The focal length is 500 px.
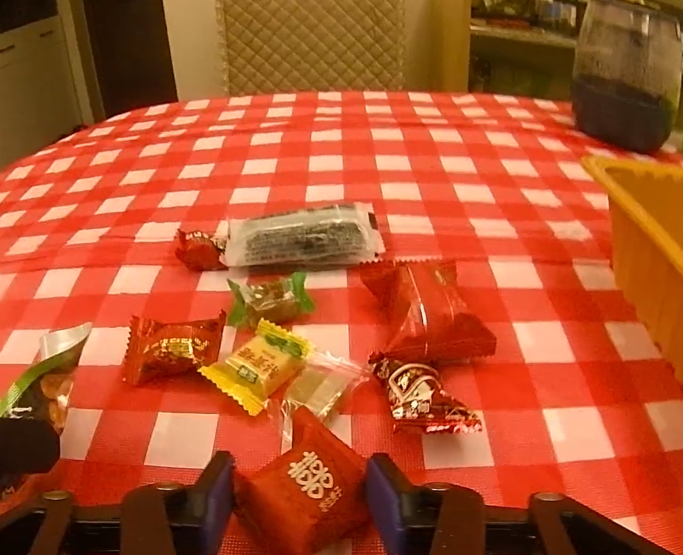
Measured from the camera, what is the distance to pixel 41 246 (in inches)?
12.29

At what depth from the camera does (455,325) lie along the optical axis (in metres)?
0.208

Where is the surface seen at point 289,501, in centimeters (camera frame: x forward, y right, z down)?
(12.5, -1.3, 6.0)

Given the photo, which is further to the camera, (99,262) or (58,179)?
(58,179)

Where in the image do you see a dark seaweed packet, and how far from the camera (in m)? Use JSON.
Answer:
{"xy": [302, 241], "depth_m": 0.269}

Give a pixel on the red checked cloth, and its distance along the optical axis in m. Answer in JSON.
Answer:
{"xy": [32, 227], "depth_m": 0.340}

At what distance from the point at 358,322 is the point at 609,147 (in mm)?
384

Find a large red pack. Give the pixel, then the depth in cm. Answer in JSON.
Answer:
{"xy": [427, 312], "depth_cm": 21.0}

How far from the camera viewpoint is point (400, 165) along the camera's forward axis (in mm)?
398

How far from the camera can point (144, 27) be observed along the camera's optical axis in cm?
257.9

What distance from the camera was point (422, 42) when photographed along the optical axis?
122.9 cm

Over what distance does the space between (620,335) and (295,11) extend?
3.403ft

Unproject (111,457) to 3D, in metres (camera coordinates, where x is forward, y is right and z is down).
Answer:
(0.176, -0.091, 0.070)

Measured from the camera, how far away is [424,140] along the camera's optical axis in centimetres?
43.9

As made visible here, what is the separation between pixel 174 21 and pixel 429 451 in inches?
54.89

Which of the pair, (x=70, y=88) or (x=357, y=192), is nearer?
(x=357, y=192)

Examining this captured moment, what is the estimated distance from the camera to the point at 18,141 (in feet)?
7.053

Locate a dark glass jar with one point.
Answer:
(626, 79)

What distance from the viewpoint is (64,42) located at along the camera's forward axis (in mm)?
2449

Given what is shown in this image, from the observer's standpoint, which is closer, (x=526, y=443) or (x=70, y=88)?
(x=526, y=443)

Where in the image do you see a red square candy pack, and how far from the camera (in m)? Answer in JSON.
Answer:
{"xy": [306, 494], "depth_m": 0.126}

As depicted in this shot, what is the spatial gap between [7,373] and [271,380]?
5.62 inches
